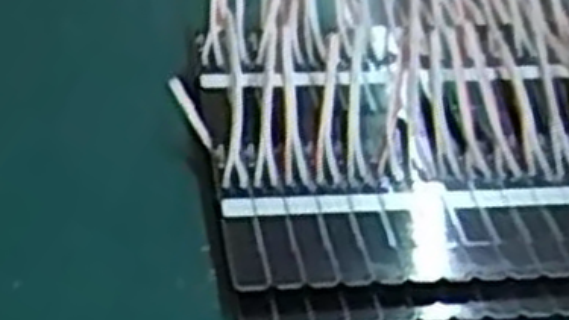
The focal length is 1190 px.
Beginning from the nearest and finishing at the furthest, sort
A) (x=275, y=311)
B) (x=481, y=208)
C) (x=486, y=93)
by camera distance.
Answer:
(x=275, y=311) < (x=481, y=208) < (x=486, y=93)

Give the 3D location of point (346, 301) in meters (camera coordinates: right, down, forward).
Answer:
(0.016, 0.037, 0.307)

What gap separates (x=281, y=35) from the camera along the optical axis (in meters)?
0.394

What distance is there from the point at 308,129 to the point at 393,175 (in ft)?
0.104

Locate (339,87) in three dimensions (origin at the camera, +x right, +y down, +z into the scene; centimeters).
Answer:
(1.7, -2.3, 37.7)

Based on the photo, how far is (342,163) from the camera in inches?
13.81

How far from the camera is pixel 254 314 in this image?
0.996 feet

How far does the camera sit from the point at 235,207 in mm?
332

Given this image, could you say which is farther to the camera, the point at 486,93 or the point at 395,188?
the point at 486,93

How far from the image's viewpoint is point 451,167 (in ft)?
1.151

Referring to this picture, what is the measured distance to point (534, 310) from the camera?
306 millimetres

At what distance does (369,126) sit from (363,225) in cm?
4.7

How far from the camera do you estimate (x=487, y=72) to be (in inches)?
15.60

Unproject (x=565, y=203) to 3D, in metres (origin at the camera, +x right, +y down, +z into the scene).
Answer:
(0.080, 0.013, 0.339)

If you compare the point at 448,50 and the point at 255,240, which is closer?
the point at 255,240

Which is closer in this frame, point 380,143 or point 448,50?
point 380,143

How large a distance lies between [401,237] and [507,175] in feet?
0.138

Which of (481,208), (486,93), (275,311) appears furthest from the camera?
(486,93)

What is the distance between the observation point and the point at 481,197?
338 mm

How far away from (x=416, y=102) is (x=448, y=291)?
89mm

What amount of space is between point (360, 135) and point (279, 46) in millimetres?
54

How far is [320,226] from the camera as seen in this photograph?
1.069 ft
